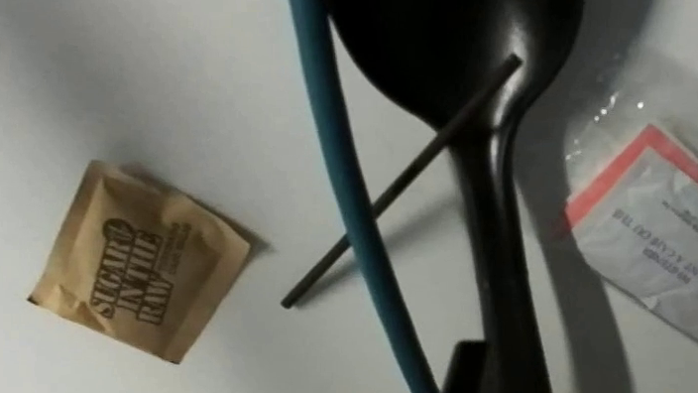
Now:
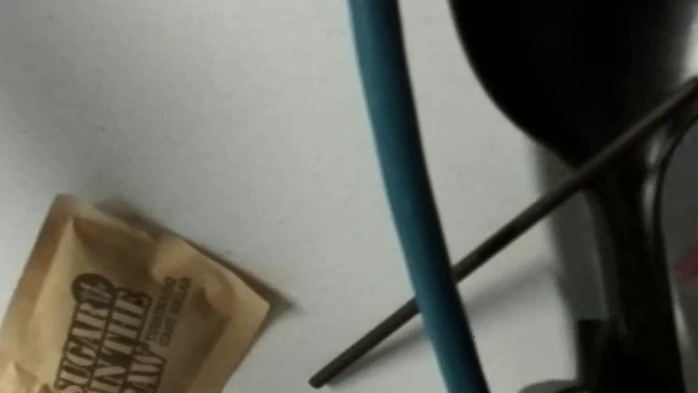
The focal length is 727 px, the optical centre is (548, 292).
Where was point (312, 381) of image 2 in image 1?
[283, 303]
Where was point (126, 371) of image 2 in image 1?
[143, 293]
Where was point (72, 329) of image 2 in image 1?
[103, 260]
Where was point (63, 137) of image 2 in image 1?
[96, 118]
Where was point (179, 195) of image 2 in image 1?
[182, 162]
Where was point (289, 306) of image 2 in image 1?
[265, 246]
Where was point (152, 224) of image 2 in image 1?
[162, 183]
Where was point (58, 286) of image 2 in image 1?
[91, 228]
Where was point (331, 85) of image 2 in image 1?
[293, 84]
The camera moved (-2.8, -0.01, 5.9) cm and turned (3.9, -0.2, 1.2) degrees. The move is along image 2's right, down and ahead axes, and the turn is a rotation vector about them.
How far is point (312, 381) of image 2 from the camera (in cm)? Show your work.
In image 1: (283, 303)
Lens distortion: small
With the camera's turn undone = (283, 303) rotated by (-3.9, 0.2, -1.2) degrees = (286, 358)
Parallax in x = 286 − 312 = -26 px
Pixels from centre = 286 − 548 = -262 px
Depth = (focal length × move right − pixels from centre × move ahead) / parallax = (727 × (-2.8) − (-262) × 5.9) / (-26) = (-2035.6 − (-1545.8)) / (-26) = -489.8 / (-26) = 18.8 cm
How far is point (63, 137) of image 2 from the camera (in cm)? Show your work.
In image 1: (96, 118)
Lens distortion: small
With the camera's turn undone = (96, 118) rotated by (-3.9, 0.2, -1.2) degrees = (103, 179)
Parallax in y = 179 − 137 = 42 px
Pixels from centre = 179 − 292 = -113 px
Depth = (focal length × move down − pixels from centre × move ahead) / parallax = (727 × (-0.01) − (-113) × 5.9) / 42 = (-7.27 − (-666.7)) / 42 = 659.43 / 42 = 15.7 cm
